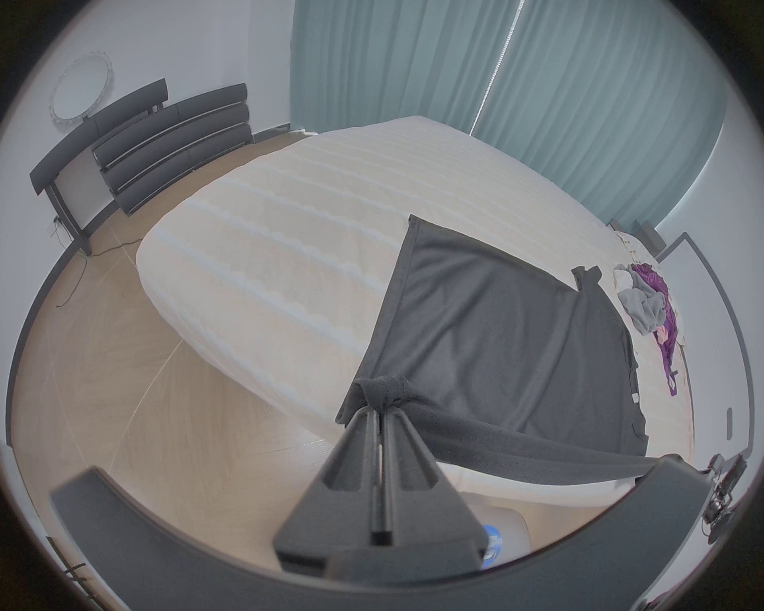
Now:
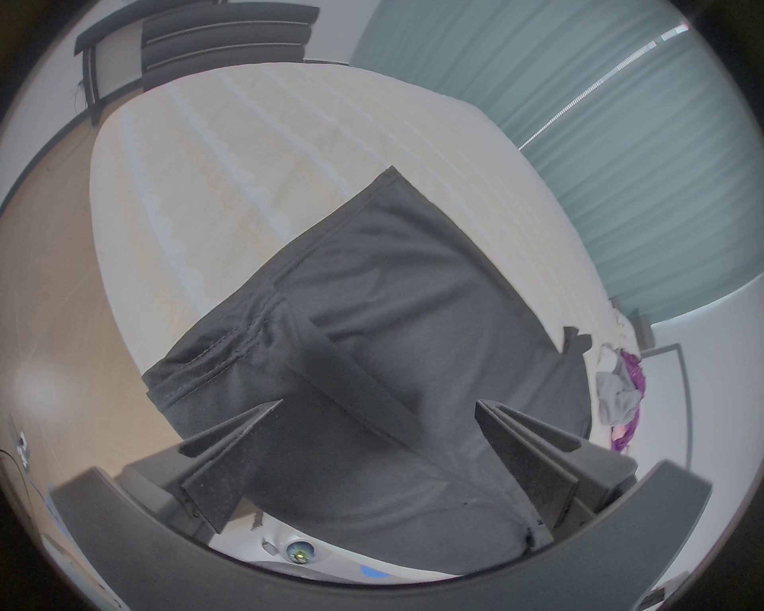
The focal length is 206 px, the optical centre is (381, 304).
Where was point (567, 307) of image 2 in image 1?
[568, 253]
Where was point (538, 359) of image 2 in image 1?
[560, 302]
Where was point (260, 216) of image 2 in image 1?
[360, 281]
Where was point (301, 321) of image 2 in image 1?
[420, 331]
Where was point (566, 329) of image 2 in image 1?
[574, 271]
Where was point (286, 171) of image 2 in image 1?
[353, 246]
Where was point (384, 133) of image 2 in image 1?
[385, 187]
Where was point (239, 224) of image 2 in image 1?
[351, 290]
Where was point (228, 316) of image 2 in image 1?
[380, 344]
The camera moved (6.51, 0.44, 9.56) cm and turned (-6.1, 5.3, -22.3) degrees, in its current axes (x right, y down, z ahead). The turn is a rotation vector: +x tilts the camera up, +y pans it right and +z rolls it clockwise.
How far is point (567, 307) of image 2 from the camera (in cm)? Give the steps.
Match in image 1: (568, 253)
Lens distortion: too large to triangulate
Estimated depth ≈ 37.0 cm
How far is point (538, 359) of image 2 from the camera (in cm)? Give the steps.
Match in image 1: (560, 302)
Lens distortion: too large to triangulate
Estimated depth ≈ 23.8 cm
